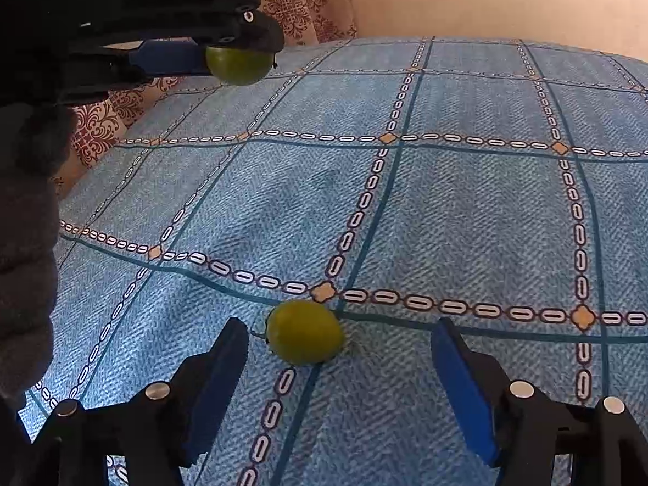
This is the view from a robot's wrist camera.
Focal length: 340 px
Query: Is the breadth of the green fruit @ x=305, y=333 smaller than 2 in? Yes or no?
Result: yes
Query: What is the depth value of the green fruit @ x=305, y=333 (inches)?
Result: approx. 5.1 in
